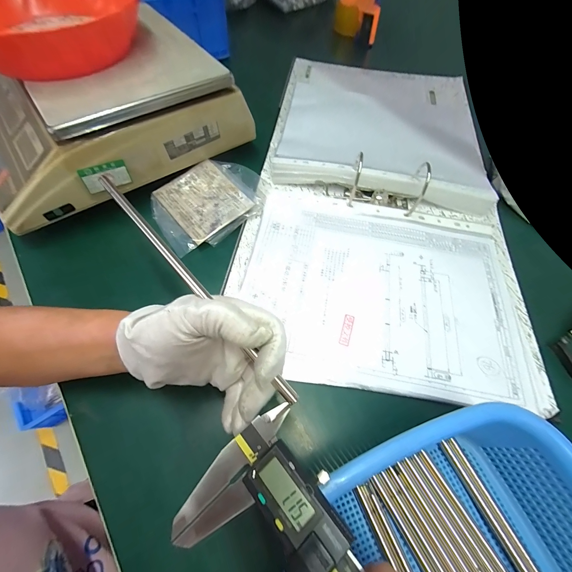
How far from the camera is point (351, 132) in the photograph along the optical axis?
411 millimetres

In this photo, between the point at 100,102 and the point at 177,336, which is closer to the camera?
the point at 177,336

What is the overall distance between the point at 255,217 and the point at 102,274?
23.6cm

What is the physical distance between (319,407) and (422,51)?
1.602 meters

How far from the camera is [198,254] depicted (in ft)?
1.046

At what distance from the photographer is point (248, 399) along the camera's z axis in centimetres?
16.1

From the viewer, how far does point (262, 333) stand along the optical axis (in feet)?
0.557

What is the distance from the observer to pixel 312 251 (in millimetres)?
321

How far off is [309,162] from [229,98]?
12.6cm

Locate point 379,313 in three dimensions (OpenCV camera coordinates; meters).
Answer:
(0.102, 0.030, 0.286)

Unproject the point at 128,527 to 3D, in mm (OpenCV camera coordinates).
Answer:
(-122, 188, 206)

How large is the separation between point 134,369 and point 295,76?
1.903ft

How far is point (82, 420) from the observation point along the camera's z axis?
0.775ft

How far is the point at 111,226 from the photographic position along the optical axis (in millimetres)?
344

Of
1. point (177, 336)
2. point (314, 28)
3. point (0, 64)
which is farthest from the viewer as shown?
point (314, 28)

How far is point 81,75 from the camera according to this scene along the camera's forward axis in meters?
0.285

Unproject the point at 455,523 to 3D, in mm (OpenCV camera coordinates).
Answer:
(135, 189, 209)

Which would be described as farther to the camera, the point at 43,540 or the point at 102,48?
the point at 102,48

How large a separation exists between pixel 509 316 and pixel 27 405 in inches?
45.33

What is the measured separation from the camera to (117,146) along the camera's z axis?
0.289 meters

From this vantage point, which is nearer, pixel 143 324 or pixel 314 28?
pixel 143 324

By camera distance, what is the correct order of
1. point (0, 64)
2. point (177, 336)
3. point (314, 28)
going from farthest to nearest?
point (314, 28)
point (0, 64)
point (177, 336)

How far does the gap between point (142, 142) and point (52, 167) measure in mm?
93
